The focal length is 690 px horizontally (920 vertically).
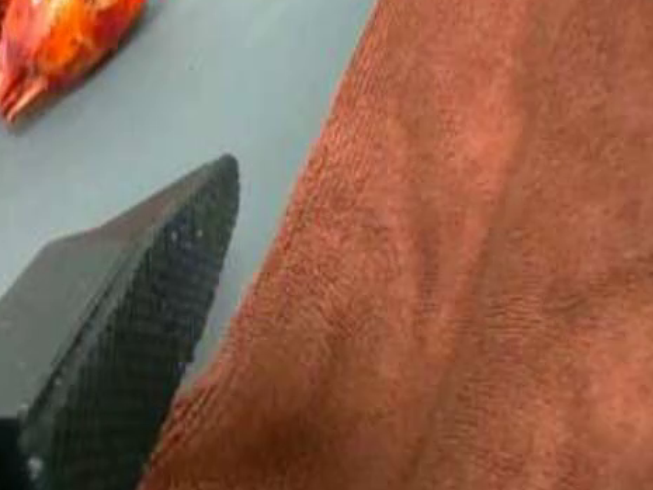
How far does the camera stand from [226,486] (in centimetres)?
12.4

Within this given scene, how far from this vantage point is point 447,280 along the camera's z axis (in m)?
0.140

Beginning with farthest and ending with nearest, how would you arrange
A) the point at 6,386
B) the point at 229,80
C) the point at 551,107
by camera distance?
1. the point at 229,80
2. the point at 551,107
3. the point at 6,386

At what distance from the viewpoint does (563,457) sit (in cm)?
11.8

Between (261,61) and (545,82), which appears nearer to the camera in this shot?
(545,82)

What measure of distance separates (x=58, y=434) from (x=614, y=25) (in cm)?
13.4

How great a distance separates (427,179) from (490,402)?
0.042 m

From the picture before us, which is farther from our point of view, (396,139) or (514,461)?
(396,139)

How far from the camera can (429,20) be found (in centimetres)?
17.0

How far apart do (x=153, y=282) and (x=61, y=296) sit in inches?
0.46

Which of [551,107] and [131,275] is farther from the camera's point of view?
[551,107]

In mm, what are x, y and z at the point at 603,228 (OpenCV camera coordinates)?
(56, -2, 133)

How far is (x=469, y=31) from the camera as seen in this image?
16.7cm

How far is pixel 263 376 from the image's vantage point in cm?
13.1

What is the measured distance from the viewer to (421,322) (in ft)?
0.448

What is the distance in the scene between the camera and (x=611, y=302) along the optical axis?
0.415 ft

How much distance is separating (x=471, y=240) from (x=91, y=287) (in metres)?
0.078

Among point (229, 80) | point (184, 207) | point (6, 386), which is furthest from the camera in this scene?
point (229, 80)

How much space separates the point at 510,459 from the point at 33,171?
13.3 cm

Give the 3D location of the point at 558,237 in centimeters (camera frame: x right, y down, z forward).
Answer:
(4.7, -0.1, 13.5)

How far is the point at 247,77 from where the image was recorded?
0.192m

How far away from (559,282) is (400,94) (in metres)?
0.053

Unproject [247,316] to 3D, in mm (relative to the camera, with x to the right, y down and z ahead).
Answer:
(-14, 10, 137)
